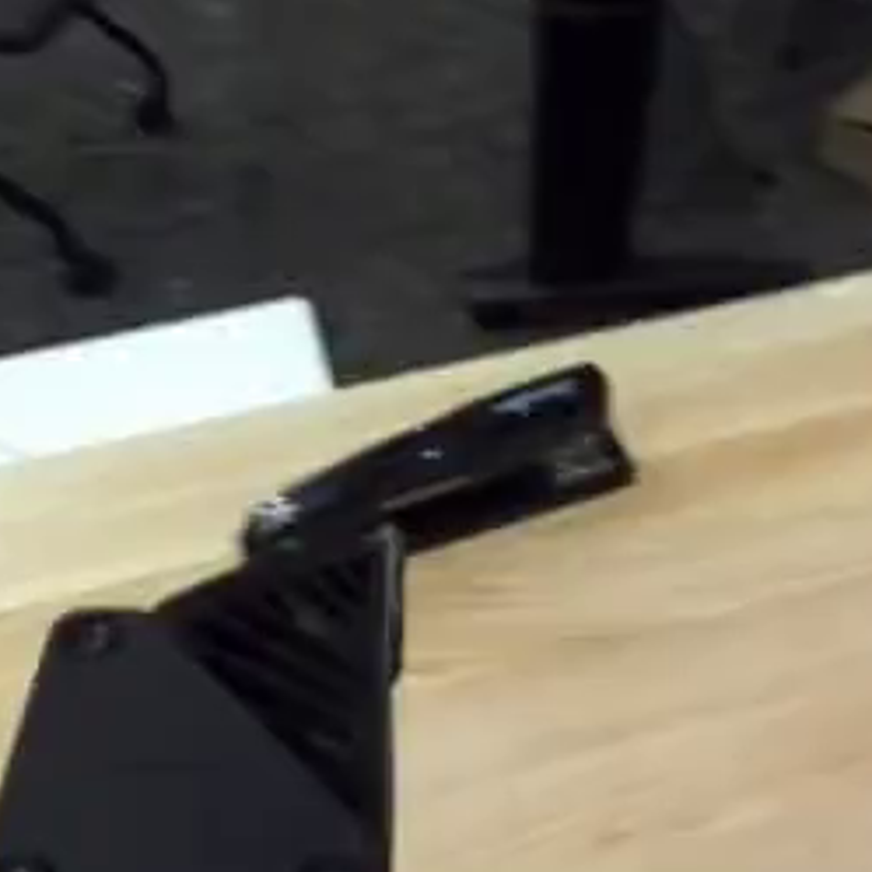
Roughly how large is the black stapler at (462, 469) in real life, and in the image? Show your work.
Real size ≈ 17.0 cm
Edge pixels: (241, 539), (609, 423)
Apparent size = √((609 − 241)² + (539 − 423)²) = 386 px
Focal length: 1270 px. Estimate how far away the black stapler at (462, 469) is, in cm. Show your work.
Distance from the camera = focal length × real size ÷ apparent size = 1270 × 17.0 ÷ 386 = 55.9 cm
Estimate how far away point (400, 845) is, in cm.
48.4
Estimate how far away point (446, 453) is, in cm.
56.2
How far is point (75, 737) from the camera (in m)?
0.134
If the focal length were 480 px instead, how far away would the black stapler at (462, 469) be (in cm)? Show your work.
Distance from the camera = focal length × real size ÷ apparent size = 480 × 17.0 ÷ 386 = 21.1 cm
